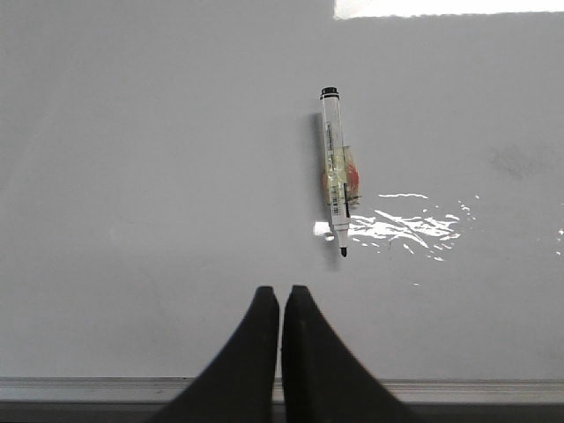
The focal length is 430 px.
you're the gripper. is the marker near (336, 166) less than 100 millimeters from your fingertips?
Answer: No
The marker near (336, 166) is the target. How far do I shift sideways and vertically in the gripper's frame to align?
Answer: Right by 47 millimeters, down by 30 millimeters
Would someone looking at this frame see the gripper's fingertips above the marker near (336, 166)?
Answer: No
